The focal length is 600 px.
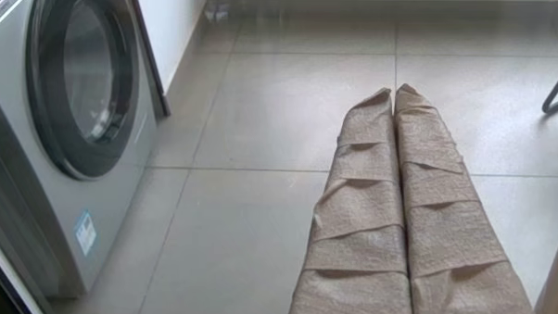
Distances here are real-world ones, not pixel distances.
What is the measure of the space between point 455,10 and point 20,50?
4.464ft

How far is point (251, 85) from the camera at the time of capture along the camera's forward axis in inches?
71.12

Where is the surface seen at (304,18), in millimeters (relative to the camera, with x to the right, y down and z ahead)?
(97, -449, 1983)

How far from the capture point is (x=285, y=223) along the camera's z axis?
4.855ft

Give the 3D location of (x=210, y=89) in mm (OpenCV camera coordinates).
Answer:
(-187, -195, 1819)

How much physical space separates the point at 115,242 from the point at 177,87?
1.764 feet

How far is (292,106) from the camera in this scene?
5.692ft

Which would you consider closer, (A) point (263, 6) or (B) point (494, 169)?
(B) point (494, 169)

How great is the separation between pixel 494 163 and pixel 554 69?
0.422 metres

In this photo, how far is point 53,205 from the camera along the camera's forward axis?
1.184 m

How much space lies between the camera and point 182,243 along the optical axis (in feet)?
4.861

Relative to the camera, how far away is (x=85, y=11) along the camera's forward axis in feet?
4.110

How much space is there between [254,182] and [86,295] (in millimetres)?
468

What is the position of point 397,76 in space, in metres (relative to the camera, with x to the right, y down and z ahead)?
(0.354, -0.229, 1.726)

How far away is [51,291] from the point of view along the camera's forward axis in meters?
1.342

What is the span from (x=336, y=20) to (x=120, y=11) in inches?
31.47

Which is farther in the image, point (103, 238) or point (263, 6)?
point (263, 6)

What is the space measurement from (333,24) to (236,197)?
0.721 meters

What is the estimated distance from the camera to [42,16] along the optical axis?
3.648 feet

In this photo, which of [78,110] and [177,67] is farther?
[177,67]

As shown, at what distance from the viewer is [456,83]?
5.623 ft
